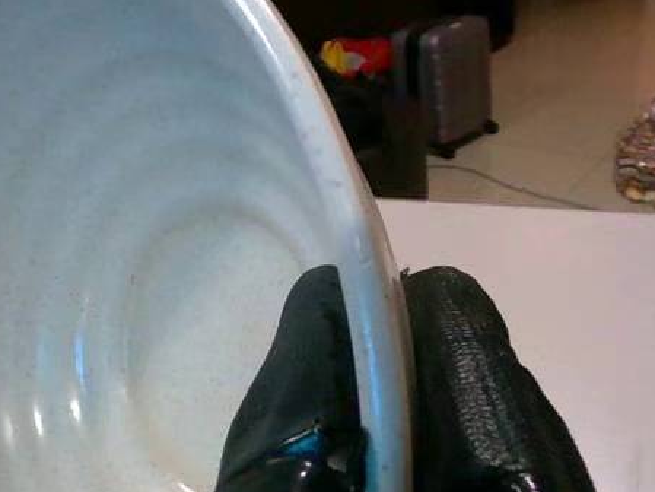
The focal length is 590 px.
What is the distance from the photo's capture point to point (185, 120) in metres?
0.122

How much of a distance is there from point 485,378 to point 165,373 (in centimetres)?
9.6

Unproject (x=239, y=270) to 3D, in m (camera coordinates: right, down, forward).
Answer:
(-0.019, 0.005, 0.129)

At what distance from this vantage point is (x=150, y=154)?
13.0cm

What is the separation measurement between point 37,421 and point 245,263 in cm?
6.8

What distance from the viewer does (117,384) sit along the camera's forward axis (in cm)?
14.4

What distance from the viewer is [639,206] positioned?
1401 millimetres

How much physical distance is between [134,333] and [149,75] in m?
0.062

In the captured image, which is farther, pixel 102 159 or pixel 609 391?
pixel 609 391

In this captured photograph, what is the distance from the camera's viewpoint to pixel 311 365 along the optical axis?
0.206 ft

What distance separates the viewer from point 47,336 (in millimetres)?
148

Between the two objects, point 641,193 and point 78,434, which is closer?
point 78,434

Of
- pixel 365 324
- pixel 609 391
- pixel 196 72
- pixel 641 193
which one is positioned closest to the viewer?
pixel 365 324

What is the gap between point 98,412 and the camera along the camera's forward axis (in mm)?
144

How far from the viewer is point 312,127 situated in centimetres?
6.5

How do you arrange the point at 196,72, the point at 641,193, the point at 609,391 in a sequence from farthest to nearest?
1. the point at 641,193
2. the point at 609,391
3. the point at 196,72

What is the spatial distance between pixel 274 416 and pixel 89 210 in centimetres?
9.9

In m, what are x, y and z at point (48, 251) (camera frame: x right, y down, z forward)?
(-0.068, 0.001, 0.146)

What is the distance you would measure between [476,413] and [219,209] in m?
0.081

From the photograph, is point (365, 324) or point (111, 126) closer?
point (365, 324)

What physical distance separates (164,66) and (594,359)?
293mm

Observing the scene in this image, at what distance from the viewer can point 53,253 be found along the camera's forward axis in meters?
0.146

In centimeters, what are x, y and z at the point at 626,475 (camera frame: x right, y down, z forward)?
(13.5, 10.4, 26.5)
